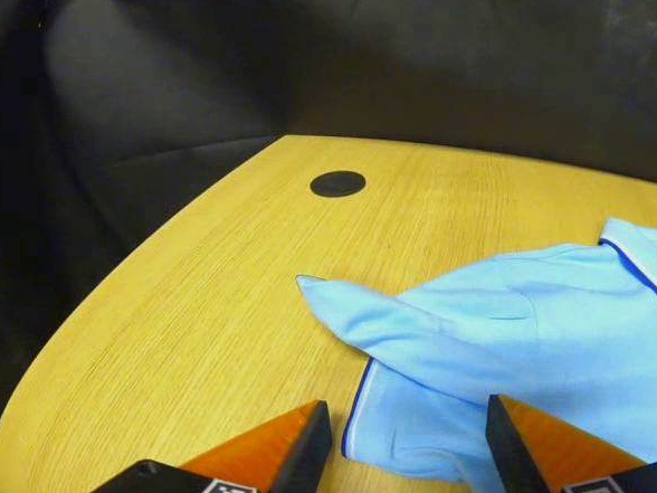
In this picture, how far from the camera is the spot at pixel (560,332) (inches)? About 6.3 inches.
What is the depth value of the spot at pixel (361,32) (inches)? About 13.3 inches.
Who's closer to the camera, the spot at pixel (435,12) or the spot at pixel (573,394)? The spot at pixel (573,394).
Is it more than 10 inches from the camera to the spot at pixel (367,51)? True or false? True.
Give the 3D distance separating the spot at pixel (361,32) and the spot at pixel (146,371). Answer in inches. About 16.0 inches.
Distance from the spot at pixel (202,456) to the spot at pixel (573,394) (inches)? About 6.4 inches.
